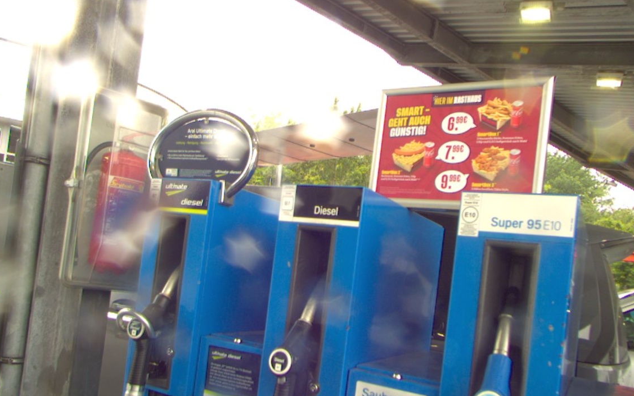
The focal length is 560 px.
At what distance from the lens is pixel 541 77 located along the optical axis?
128 cm

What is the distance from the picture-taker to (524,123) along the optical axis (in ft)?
4.14

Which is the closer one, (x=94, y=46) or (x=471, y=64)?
(x=471, y=64)

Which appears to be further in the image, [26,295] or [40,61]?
[26,295]

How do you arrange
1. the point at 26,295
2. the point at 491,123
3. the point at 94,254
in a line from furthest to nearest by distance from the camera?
the point at 26,295
the point at 94,254
the point at 491,123

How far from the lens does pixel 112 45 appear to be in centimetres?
195

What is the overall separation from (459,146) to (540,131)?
21 centimetres

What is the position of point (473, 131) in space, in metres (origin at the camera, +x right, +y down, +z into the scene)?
(0.39, -0.16, 1.45)

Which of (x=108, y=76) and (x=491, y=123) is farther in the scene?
(x=108, y=76)

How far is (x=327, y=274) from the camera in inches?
75.4

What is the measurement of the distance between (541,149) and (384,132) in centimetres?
35

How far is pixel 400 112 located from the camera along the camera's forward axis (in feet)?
4.40

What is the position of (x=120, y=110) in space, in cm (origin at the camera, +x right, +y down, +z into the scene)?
(-70, -29, 196)

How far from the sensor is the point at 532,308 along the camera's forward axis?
2005 millimetres

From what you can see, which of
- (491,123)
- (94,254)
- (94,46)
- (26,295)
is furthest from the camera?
(26,295)

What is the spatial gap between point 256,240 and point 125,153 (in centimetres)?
63

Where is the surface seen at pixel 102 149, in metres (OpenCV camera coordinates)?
(-0.71, -0.15, 1.82)

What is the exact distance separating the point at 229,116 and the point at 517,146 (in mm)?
698

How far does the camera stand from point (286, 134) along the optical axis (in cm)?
1425

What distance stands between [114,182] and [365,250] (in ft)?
3.26

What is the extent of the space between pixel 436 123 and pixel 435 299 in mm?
503

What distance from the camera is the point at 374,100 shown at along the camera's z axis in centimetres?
135

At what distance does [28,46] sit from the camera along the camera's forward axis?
2.14m
